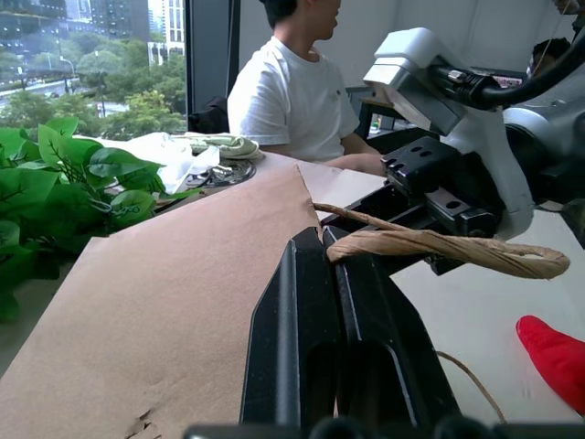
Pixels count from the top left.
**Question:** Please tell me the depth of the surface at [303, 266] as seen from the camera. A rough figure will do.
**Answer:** 3 inches

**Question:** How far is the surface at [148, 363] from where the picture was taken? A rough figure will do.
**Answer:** 5 inches

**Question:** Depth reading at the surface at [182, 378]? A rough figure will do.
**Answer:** 4 inches

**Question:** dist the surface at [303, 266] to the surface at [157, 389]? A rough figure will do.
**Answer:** 3 inches

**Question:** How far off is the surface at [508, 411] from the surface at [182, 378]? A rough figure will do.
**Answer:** 10 inches

